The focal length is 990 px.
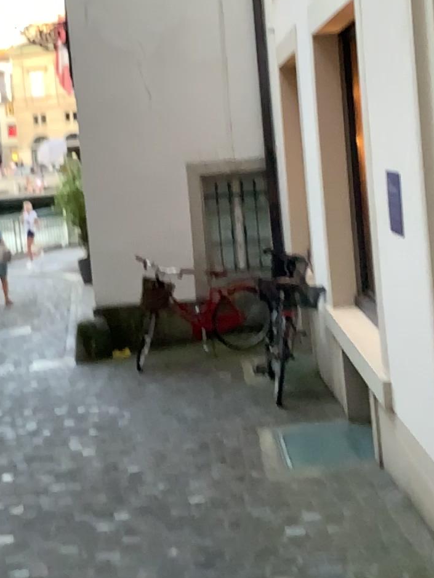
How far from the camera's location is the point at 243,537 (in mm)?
4600

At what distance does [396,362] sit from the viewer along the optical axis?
4.38 metres

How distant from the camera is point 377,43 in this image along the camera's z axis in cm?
418

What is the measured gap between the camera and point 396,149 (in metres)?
4.06
